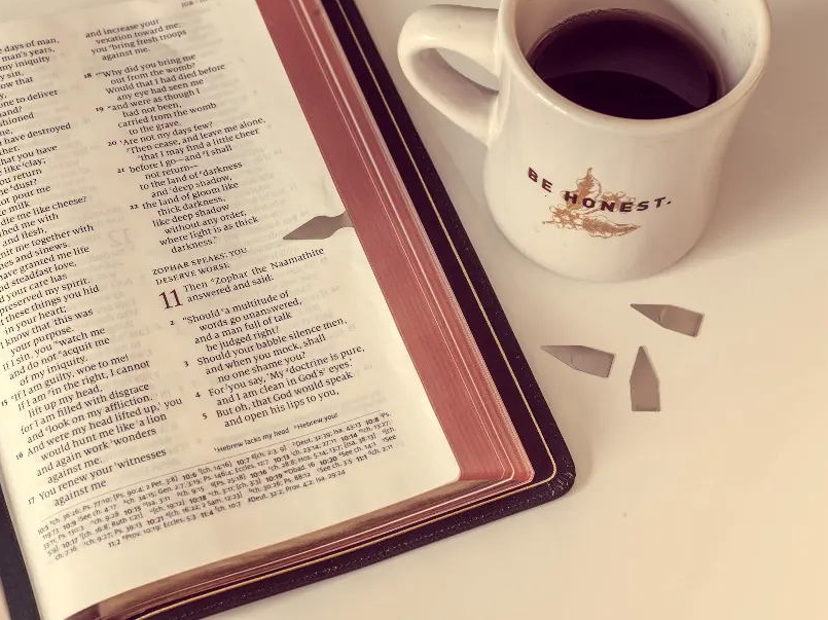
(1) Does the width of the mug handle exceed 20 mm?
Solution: yes
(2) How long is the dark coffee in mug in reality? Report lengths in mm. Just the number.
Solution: 71
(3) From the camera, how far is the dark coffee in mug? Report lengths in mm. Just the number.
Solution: 484
